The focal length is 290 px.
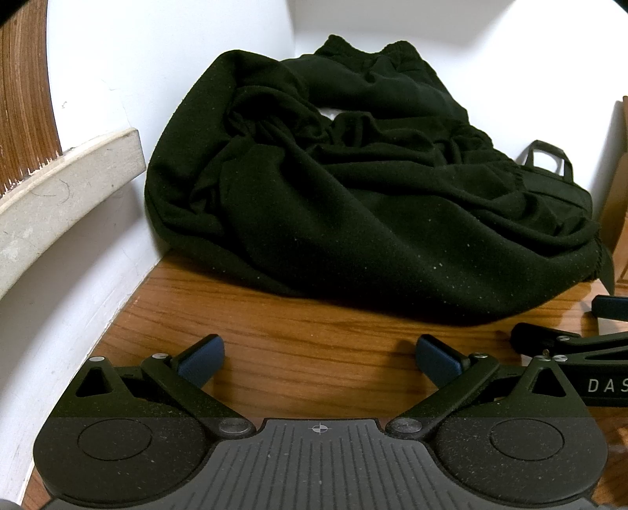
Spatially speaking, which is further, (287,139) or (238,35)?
(238,35)

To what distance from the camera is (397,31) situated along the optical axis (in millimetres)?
480

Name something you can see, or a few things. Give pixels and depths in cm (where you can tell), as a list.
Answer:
- wooden table (314, 352): 16.1 cm
- pale ledge (66, 184)

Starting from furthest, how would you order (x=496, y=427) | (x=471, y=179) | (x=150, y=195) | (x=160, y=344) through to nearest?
(x=471, y=179), (x=150, y=195), (x=160, y=344), (x=496, y=427)

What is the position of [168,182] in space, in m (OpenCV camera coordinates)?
(-0.113, -0.063, 0.188)

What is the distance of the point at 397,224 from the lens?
175mm

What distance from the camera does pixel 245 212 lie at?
0.170 meters

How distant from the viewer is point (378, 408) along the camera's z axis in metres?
0.134

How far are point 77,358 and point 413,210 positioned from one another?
0.232 meters

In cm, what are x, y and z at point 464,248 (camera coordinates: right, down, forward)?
(8.6, -1.2, 16.5)

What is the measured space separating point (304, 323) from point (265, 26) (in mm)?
465

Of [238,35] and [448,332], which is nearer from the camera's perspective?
[448,332]

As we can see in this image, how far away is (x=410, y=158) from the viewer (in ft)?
0.688

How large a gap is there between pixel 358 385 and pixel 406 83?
1.423 ft

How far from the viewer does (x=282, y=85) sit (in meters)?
0.205

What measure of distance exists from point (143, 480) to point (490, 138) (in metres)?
0.464

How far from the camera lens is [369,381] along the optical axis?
0.480 ft

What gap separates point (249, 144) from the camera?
201 mm
